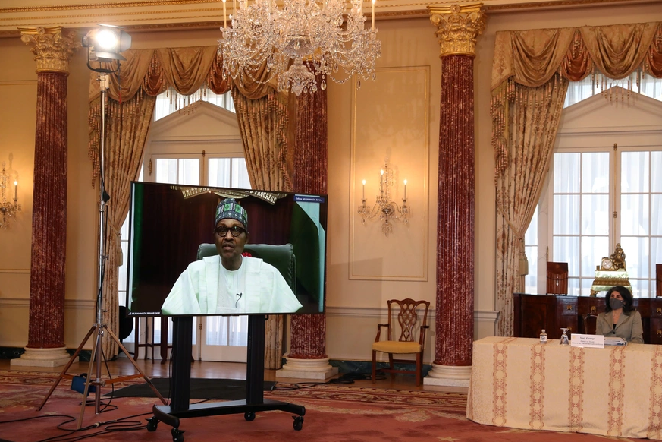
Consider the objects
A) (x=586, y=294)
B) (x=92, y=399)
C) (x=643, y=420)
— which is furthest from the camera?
(x=586, y=294)

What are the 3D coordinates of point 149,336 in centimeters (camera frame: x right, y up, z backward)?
(-250, -158, -1039)

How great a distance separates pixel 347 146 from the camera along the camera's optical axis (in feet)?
31.4

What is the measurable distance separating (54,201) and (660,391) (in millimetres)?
7531

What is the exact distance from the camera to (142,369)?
9503mm

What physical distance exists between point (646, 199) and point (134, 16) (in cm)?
683

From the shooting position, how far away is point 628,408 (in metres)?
6.05

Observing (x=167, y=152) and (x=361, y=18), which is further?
(x=167, y=152)

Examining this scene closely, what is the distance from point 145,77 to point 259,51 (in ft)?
9.66

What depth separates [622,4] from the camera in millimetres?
8843

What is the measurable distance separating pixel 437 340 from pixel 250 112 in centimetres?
372

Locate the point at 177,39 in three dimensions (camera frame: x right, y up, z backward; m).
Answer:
(-2.07, 2.43, -10.18)

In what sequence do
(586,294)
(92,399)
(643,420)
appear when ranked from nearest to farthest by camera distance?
1. (643,420)
2. (92,399)
3. (586,294)

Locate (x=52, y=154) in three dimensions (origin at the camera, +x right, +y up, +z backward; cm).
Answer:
(-365, 87, -994)

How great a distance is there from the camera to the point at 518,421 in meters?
6.29

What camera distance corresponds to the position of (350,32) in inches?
259

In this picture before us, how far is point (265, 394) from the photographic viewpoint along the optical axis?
7.78m

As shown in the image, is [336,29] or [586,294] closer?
[336,29]

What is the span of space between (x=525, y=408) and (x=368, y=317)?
341 cm

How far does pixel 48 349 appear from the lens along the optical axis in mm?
9815

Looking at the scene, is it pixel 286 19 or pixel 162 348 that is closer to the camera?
pixel 286 19

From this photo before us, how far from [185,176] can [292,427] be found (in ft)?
16.5

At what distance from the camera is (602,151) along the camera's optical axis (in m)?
9.13
